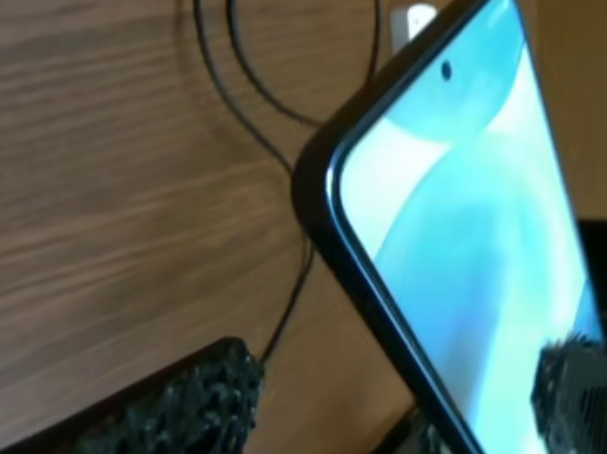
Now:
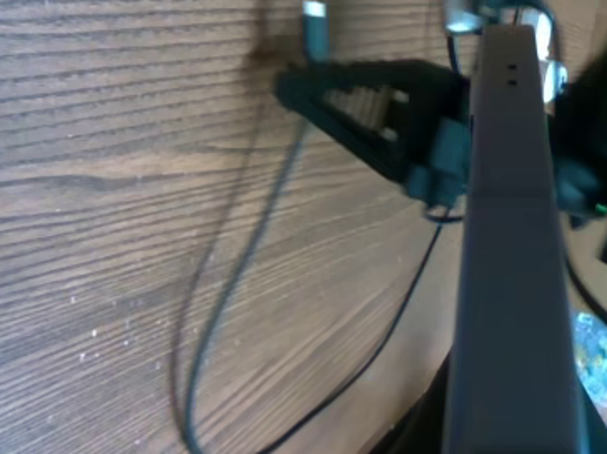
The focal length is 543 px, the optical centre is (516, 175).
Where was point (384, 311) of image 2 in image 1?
hidden
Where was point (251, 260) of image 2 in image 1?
out of view
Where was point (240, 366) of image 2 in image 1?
out of view
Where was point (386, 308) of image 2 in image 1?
hidden
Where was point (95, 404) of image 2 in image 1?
out of view
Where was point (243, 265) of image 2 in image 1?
out of view
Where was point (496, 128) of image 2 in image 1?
moved
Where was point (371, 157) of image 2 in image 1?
moved
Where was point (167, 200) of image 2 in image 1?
out of view
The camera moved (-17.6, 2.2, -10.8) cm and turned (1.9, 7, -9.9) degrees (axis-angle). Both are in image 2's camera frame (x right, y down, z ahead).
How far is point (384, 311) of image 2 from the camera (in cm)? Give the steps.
In image 1: hidden, so can't triangulate
Estimated depth ≈ 51.9 cm
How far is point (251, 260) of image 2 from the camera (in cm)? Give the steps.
In image 1: out of view, so can't triangulate
Estimated depth ≈ 33.3 cm
